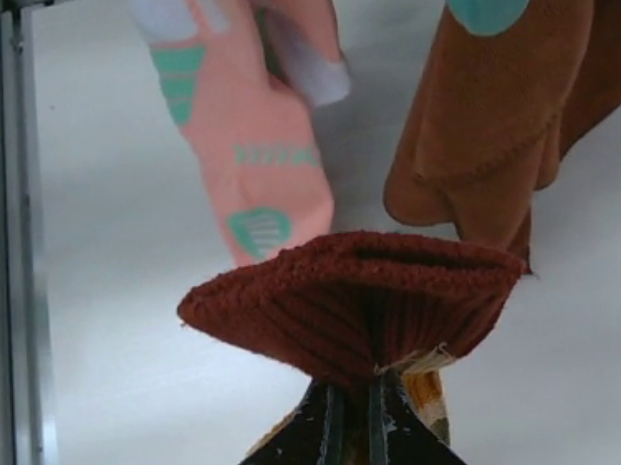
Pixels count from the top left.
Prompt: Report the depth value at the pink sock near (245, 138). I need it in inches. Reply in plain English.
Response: The pink sock near (245, 138) sits 13.9 in from the camera.

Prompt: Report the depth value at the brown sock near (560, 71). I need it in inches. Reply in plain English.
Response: The brown sock near (560, 71) sits 10.7 in from the camera.

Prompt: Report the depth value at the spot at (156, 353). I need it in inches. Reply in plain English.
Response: The spot at (156, 353) sits 16.9 in from the camera.

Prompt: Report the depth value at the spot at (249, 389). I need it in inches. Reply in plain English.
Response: The spot at (249, 389) sits 16.1 in from the camera.

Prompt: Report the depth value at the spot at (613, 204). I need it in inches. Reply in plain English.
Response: The spot at (613, 204) sits 16.6 in from the camera.

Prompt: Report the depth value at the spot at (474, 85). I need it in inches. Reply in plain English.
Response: The spot at (474, 85) sits 11.0 in from the camera.

